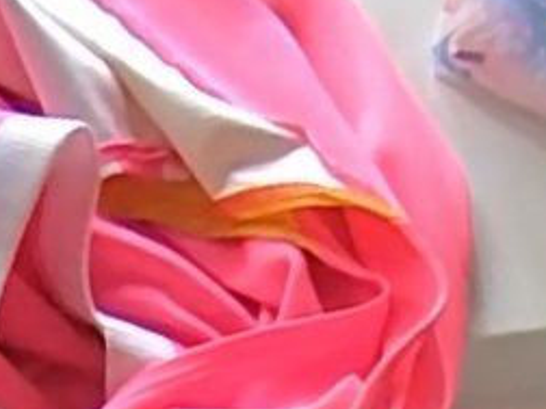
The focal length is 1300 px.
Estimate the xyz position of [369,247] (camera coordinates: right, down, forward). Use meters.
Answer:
(0.029, 0.013, 0.389)

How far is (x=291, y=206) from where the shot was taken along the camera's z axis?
0.397 metres

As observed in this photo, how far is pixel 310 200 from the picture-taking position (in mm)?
394

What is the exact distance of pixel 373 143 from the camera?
1.445ft

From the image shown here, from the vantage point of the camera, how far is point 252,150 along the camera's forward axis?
41.9 cm

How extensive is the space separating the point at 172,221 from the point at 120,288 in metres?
0.038

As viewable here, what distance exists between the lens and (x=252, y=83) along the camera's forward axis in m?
0.467

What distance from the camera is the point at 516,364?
16.19 inches

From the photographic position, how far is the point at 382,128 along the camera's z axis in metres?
0.438

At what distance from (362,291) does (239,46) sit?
12.9cm

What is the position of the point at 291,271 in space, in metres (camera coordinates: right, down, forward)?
(0.006, 0.020, 0.388)

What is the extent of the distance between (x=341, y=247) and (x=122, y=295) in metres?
0.067

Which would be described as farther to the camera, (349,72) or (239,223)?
(349,72)

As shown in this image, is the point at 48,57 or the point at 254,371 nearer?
the point at 254,371

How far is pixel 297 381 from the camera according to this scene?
14.80 inches

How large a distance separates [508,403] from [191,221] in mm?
115

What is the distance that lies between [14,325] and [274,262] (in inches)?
3.06

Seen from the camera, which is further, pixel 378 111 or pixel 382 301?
pixel 378 111

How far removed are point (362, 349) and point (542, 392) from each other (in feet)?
0.235

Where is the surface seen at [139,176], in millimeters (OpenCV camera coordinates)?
(-42, -9, 415)

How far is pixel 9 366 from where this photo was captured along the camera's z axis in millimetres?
370
